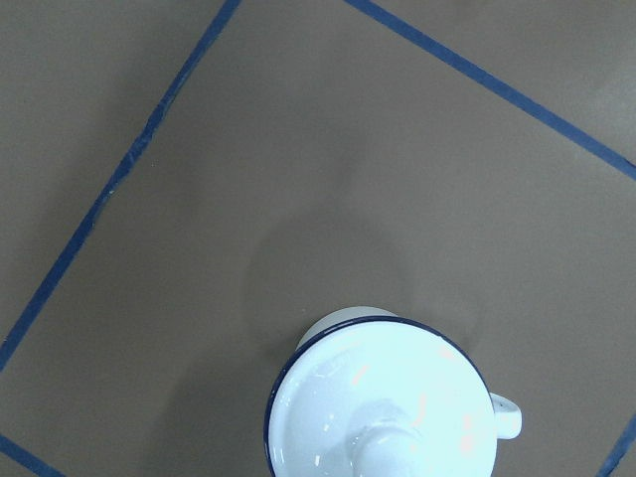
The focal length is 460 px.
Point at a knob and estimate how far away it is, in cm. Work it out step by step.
Position in the image: (383, 453)
Opposite edges: (354, 451), (423, 451)
Span in the image = 423 - 354 = 69 px
True span ~ 3.0 cm
Depth = focal length * true span / span in the image = 460 * 3.0 / 69 = 20.0 cm
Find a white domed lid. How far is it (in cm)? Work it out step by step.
Position in the image: (387, 393)
Opposite edges: (271, 391), (488, 391)
Span in the image = 488 - 271 = 217 px
True span ~ 10.2 cm
Depth = focal length * true span / span in the image = 460 * 10.2 / 217 = 21.6 cm
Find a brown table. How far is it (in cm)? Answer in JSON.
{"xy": [328, 149], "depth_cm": 32.3}
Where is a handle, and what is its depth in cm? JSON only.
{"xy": [505, 414], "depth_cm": 25.7}
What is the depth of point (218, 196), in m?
0.322
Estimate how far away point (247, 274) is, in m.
0.320
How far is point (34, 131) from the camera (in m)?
0.325
